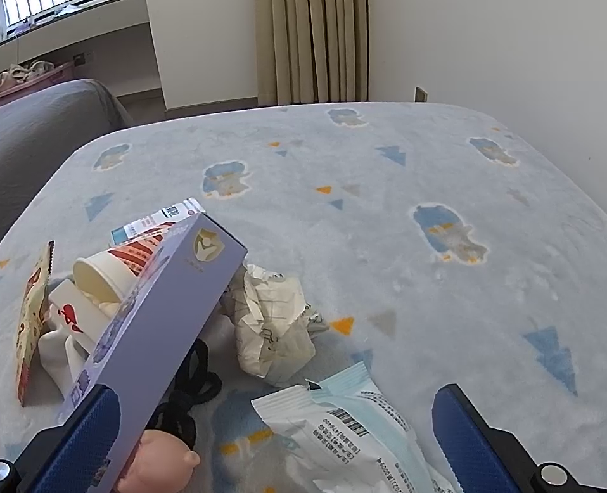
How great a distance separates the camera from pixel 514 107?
66.8cm

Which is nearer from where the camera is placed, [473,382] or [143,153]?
[473,382]

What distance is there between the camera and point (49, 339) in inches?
8.14

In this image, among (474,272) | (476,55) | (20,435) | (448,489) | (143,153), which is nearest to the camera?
(448,489)

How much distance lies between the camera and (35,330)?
0.681 ft

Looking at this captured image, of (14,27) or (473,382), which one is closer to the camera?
(473,382)

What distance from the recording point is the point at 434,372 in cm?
21.2

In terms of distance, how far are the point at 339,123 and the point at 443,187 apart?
8.11 inches

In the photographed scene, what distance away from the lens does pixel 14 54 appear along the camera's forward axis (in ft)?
5.581

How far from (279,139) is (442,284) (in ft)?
1.002

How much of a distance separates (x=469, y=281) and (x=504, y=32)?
0.659 m

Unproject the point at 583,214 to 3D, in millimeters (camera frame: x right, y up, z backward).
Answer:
(310, 45, -348)

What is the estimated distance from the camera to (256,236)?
0.324 m

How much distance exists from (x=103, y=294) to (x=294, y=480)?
14.4 cm

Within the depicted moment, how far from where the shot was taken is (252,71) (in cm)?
185.9

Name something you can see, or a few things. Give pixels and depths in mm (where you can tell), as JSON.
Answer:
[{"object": "black cord", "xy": [189, 388]}, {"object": "white-teal packet", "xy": [386, 483], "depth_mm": 127}, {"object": "pink toy", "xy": [161, 470], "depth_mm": 139}, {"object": "purple box", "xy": [154, 340], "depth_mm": 157}]

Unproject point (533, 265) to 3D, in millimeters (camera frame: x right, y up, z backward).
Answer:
(193, -10, -285)

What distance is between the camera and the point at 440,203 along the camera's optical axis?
0.359 metres
